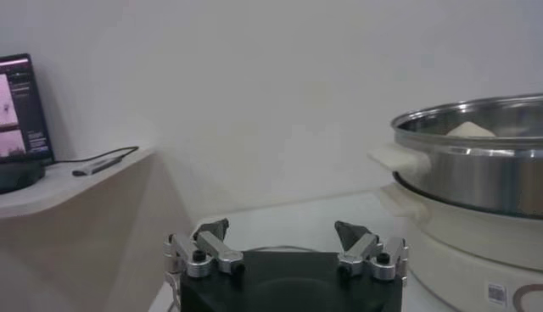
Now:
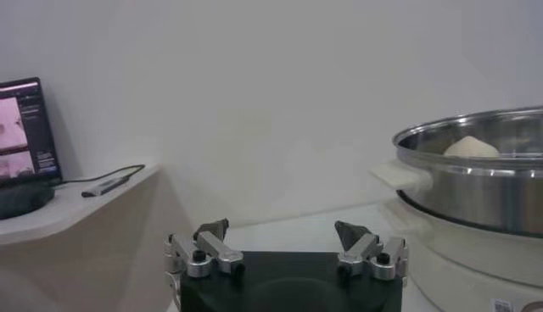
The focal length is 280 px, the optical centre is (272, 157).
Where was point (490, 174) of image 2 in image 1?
[490, 154]
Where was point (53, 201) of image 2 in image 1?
[42, 179]
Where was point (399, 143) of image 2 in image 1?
[397, 126]
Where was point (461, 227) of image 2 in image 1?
[458, 209]
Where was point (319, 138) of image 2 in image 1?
[316, 124]
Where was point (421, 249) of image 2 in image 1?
[416, 233]
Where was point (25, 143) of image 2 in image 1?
[15, 122]
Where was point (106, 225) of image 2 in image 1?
[99, 207]
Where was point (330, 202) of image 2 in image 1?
[326, 188]
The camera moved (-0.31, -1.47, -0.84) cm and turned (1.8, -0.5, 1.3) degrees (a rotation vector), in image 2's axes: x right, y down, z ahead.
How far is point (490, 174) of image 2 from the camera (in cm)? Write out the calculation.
Match in image 1: (490, 154)
Lens distortion: small
With the camera's turn undone = (490, 154) rotated by (-1.8, 0.5, -1.3) degrees = (494, 158)
Shift in y = 158 - 174 = -16 px
Pixels from centre = 158 - 157 = 1 px
Depth = (focal length × move down - pixels from centre × move ahead) / shift = (280 × (-1.47) - 1 × (-0.84)) / (-16) = (-411.6 - (-0.84)) / (-16) = -410.76 / (-16) = 25.7 cm
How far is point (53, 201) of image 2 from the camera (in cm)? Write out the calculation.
Match in image 1: (42, 179)
Lens distortion: small
With the camera's turn undone = (42, 179) rotated by (-1.8, 0.5, -1.3) degrees = (46, 193)
Shift in y = 193 - 201 = -8 px, too small to triangulate
Depth by eye ≈ 50.4 cm
